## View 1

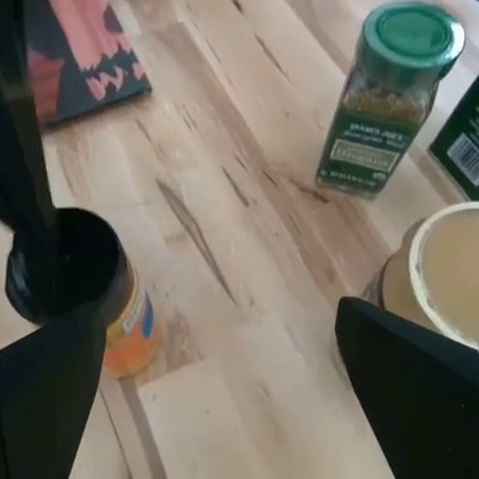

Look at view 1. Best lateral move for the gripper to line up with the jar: right.
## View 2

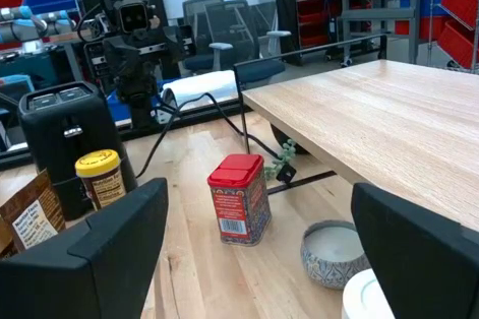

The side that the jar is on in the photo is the left.
